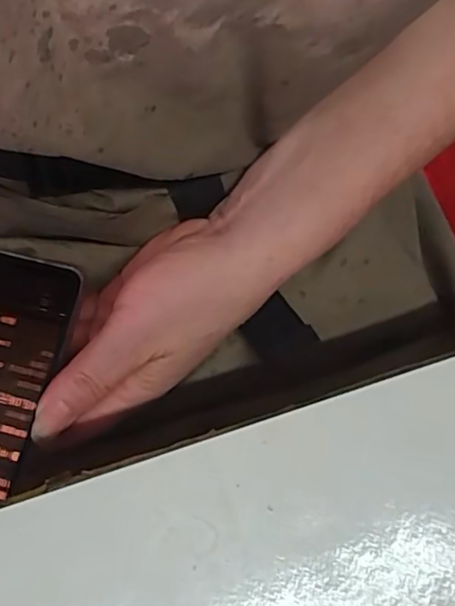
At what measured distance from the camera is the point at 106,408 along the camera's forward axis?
25.5 cm

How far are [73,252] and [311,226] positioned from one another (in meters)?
0.115

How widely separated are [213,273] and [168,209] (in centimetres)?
5.4

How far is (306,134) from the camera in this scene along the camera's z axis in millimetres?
281

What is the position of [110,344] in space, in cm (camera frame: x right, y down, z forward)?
(-5.0, 1.7, 23.9)

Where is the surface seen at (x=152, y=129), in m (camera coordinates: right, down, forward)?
(-0.031, -0.067, 0.228)

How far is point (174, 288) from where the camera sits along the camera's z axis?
0.244 metres

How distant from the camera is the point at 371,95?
0.929 feet

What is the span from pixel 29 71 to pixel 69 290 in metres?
0.119

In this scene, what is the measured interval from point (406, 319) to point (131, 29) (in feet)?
0.684

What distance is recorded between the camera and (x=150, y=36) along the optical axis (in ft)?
0.610

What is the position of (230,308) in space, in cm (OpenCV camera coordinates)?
(-0.1, 0.3, 25.1)

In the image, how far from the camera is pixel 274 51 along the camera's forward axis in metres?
0.215

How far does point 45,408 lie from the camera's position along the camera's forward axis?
0.242 meters

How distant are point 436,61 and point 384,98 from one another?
1.01 inches

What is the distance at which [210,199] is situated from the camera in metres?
0.289

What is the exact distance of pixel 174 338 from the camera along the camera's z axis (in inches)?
9.62
